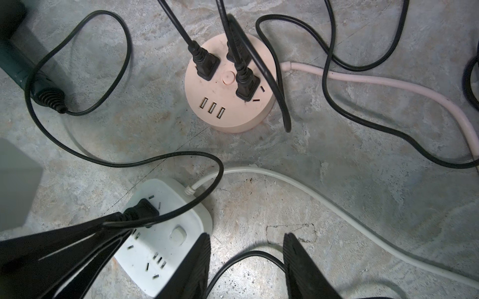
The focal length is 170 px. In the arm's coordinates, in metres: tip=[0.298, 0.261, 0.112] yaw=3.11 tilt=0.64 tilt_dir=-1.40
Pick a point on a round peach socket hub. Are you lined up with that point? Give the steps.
Round peach socket hub: at (233, 115)
Spot straight below the gripper: (257, 209)
Error right in the image ~ -0.023 m
Error up in the image ~ 0.097 m
Image right, in the arm's axes = (cos(yaw), sin(yaw)) = (cos(3.11), sin(3.11)) = (-1.000, 0.032)
Image up, in the arm's axes = (-sin(yaw), cos(yaw)) = (-0.032, -1.000)
Move = error right * image right + error up * image up = -0.023 * (-1.000, 0.032) + 0.097 * (-0.032, -1.000) = (0.020, -0.098) m
Target = tip + move = (0.298, 0.261) + (0.020, -0.098) = (0.318, 0.163) m
Distance to move = sqrt(0.020**2 + (-0.098)**2) = 0.100 m
Lined up (within 0.02 m)? 0.100 >= 0.02, so no
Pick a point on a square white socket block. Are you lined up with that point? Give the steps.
Square white socket block: at (150, 256)
Spot straight below the gripper: (257, 209)
Error right in the image ~ -0.113 m
Error up in the image ~ -0.045 m
Image right, in the arm's axes = (cos(yaw), sin(yaw)) = (cos(3.11), sin(3.11)) = (-1.000, 0.032)
Image up, in the arm's axes = (-sin(yaw), cos(yaw)) = (-0.032, -1.000)
Move = error right * image right + error up * image up = -0.113 * (-1.000, 0.032) + (-0.045) * (-0.032, -1.000) = (0.114, 0.041) m
Target = tip + move = (0.298, 0.261) + (0.114, 0.041) = (0.412, 0.302) m
Distance to move = sqrt(0.114**2 + 0.041**2) = 0.121 m
Lined up (within 0.02 m)? 0.121 >= 0.02, so no
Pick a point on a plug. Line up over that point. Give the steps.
Plug: at (207, 61)
Spot straight below the gripper: (257, 209)
Error right in the image ~ -0.048 m
Error up in the image ~ 0.147 m
Image right, in the arm's axes = (cos(yaw), sin(yaw)) = (cos(3.11), sin(3.11)) = (-1.000, 0.032)
Image up, in the arm's axes = (-sin(yaw), cos(yaw)) = (-0.032, -1.000)
Move = error right * image right + error up * image up = -0.048 * (-1.000, 0.032) + 0.147 * (-0.032, -1.000) = (0.043, -0.149) m
Target = tip + move = (0.298, 0.261) + (0.043, -0.149) = (0.341, 0.112) m
Distance to move = sqrt(0.043**2 + (-0.149)**2) = 0.155 m
Already lined up (within 0.02 m)? 0.155 >= 0.02, so no
